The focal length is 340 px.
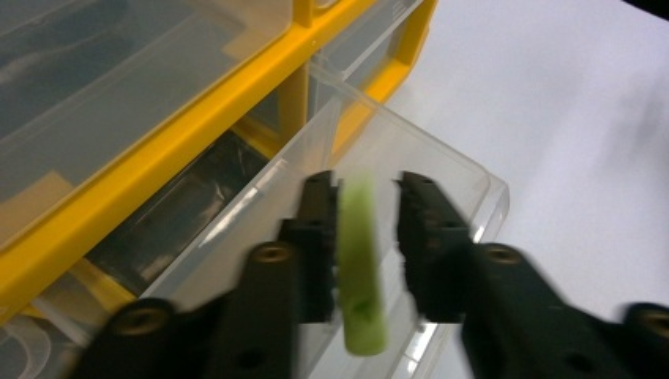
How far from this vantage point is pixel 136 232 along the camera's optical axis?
0.191 m

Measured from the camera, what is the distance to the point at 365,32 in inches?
6.07

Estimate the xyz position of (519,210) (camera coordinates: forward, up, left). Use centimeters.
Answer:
(23.9, -1.5, -13.2)

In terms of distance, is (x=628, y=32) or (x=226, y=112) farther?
(x=628, y=32)

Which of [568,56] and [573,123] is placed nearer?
[573,123]

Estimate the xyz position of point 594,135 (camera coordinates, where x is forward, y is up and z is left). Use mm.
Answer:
(281, 45, -217)

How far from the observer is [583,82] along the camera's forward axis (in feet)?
1.013

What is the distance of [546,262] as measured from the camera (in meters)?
0.223

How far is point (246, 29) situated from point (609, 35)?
0.408 metres

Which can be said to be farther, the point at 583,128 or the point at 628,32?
the point at 628,32

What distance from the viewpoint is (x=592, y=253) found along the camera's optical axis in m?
0.231

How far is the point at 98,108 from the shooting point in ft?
0.262

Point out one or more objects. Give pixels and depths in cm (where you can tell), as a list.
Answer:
- pale green stick (360, 266): 9.3 cm
- clear drawer (439, 168)

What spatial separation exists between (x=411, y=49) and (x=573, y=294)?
0.196 metres

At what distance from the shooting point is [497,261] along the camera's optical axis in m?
0.066

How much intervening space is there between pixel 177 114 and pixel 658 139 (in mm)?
372

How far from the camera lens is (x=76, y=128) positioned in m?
0.078

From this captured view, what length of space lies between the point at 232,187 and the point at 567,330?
0.622ft
